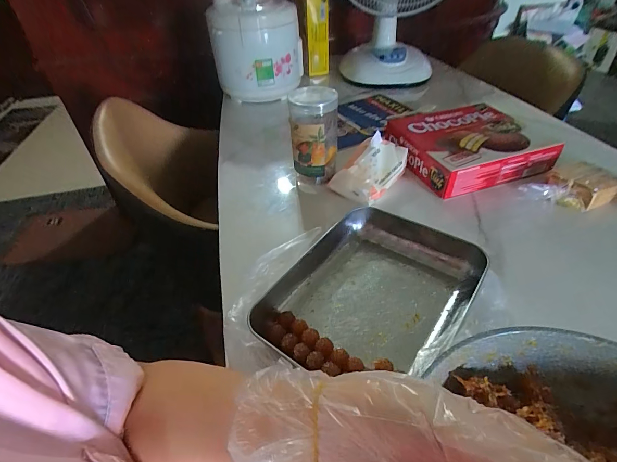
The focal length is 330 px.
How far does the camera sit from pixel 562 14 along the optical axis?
1.62 metres

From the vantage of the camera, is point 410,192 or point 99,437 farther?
point 410,192

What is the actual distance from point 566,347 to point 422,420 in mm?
219

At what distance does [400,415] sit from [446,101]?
3.681 feet

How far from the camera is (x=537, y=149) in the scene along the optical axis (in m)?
0.57

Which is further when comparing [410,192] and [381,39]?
[381,39]

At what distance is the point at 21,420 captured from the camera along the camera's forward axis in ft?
0.63

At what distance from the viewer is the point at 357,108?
88.6 cm

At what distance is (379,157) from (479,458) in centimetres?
50.0

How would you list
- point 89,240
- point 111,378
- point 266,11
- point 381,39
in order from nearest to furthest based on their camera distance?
point 111,378, point 266,11, point 381,39, point 89,240

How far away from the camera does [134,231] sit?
77.42 inches

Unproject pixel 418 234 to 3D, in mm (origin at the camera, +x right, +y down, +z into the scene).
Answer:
(155, 6, 464)

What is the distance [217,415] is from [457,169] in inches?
19.61

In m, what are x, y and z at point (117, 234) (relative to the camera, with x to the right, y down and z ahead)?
(-1.092, 0.020, 1.930)

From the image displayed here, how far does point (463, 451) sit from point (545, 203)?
1.690 feet

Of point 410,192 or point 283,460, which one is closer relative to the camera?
point 283,460

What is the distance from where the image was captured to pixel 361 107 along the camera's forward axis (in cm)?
88.6

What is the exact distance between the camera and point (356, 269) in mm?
461

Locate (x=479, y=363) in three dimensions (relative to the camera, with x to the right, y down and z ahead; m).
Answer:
(0.161, 0.124, 0.308)

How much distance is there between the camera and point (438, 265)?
44.5 cm

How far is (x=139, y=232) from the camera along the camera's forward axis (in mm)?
1976

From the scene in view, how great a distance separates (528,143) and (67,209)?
7.419ft

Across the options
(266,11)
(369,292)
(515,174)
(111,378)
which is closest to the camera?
(111,378)
